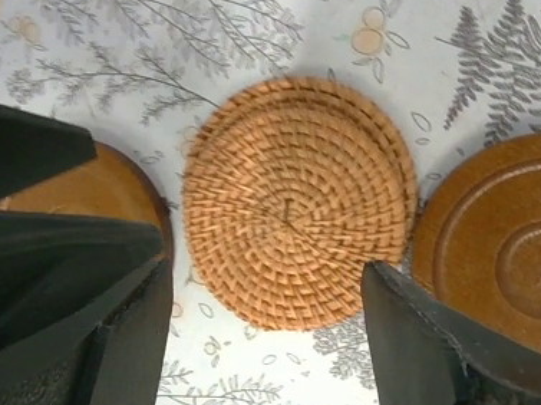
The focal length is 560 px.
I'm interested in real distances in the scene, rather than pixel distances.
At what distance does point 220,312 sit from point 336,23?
0.144 m

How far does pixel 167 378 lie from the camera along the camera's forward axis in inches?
11.24

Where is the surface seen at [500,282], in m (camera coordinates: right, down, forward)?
(0.093, 0.032, 0.228)

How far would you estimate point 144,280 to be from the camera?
124mm

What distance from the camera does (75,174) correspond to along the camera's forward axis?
275 mm

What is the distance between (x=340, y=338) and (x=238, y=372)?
0.179ft

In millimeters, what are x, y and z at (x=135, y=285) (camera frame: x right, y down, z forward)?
(-29, 18, 122)

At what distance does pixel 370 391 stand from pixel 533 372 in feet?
0.632

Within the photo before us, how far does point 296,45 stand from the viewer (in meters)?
0.247

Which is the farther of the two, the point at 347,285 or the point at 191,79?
the point at 191,79

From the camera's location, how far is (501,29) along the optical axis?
0.224m

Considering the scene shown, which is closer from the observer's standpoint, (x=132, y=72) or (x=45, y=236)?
(x=45, y=236)

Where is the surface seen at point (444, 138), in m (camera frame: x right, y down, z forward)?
(0.073, -0.027, 0.235)

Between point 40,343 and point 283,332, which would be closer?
point 40,343

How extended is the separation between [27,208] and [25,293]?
0.502 ft

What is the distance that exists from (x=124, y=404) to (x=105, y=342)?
18 millimetres

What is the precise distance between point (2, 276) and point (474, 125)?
18.4cm

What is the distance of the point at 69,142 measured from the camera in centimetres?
19.7

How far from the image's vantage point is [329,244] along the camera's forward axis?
0.241m

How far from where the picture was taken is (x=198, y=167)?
0.255m

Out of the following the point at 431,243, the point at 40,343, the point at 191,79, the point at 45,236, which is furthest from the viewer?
the point at 191,79

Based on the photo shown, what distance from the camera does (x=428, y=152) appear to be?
237mm

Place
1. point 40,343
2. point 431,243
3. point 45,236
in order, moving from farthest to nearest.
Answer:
point 431,243 > point 45,236 > point 40,343
